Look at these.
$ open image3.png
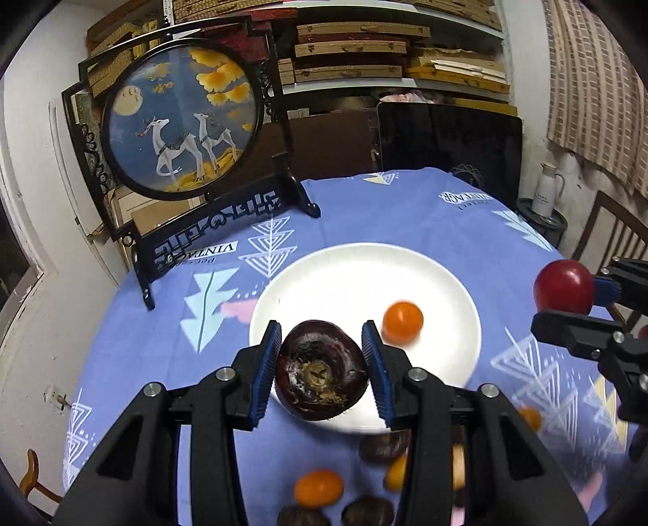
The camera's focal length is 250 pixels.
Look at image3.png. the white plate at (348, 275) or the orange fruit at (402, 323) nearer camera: the orange fruit
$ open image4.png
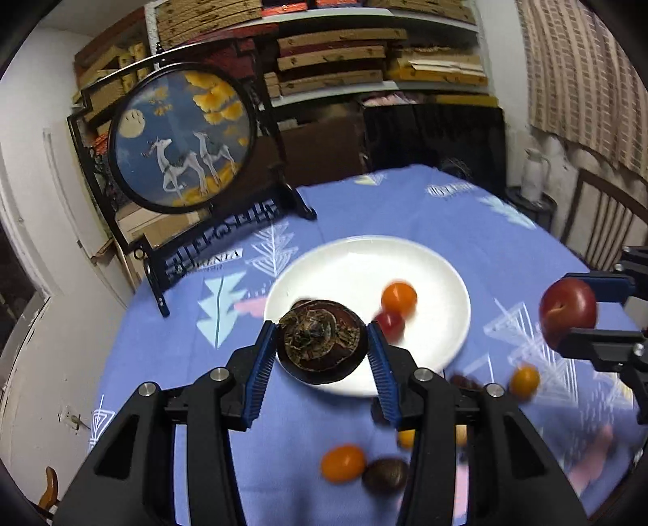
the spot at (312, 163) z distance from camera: 1183 millimeters
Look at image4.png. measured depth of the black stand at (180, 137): 367 millimeters
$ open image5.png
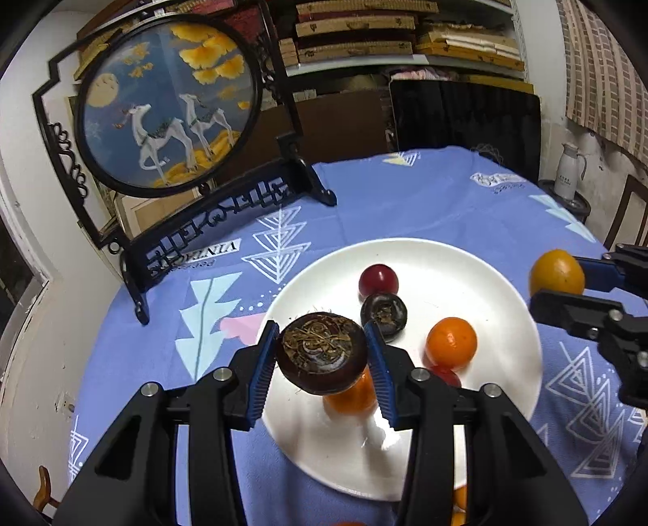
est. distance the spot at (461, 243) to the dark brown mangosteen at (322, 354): 285 millimeters
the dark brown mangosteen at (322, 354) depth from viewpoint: 98 millimeters
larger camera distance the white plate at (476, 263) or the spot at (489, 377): the white plate at (476, 263)
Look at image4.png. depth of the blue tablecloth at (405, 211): 510 millimeters
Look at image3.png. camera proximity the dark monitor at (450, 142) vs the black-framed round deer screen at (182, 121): the black-framed round deer screen
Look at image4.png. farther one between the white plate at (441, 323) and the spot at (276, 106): the spot at (276, 106)
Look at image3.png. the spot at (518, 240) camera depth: 358 millimeters
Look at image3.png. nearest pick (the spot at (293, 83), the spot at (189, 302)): the spot at (189, 302)
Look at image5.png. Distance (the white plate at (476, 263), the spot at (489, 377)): 122 millimeters
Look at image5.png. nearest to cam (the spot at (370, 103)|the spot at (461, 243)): the spot at (461, 243)
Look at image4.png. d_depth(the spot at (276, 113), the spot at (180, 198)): 676 millimeters
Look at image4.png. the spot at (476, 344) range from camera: 244 millimeters
